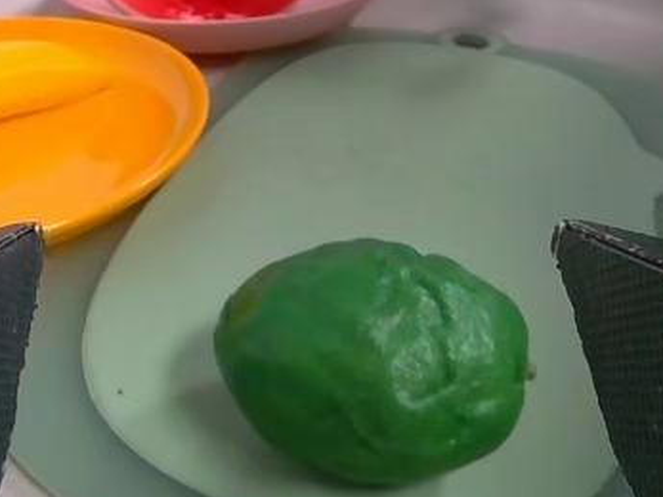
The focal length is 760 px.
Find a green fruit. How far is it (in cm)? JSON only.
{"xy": [371, 358], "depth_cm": 15.5}
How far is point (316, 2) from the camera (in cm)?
44.0
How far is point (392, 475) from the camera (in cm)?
16.1
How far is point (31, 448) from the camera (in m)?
0.188
